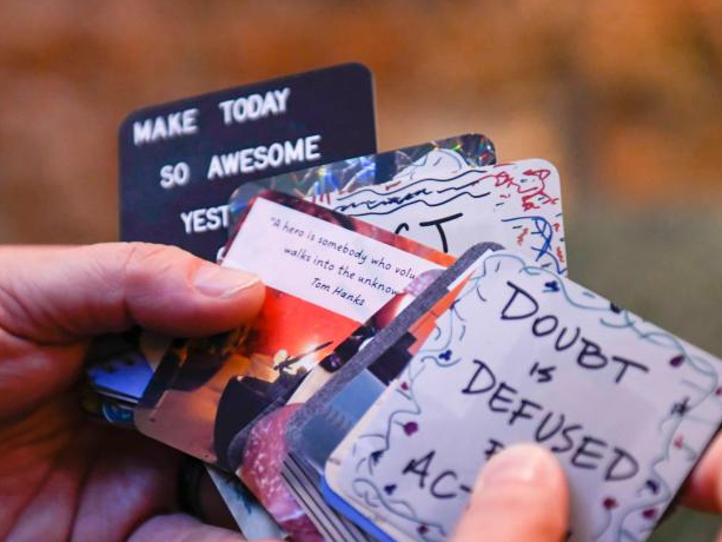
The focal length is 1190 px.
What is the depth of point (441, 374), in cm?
25.5
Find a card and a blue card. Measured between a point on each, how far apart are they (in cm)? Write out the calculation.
Card: at (541, 400), depth ≈ 24.6 cm
Blue card: at (234, 150), depth ≈ 30.2 cm
Difference in the image plane ≈ 9.2 cm
Depth difference = 30.2 − 24.6 = 5.6 cm
Straight-line distance = √(difference in the image plane² + depth difference²) = √(9.2² + 5.6²) = 10.8 cm
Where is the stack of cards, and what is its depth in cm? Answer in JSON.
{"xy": [393, 338], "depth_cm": 26.6}
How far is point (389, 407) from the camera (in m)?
0.255
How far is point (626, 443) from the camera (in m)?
0.240
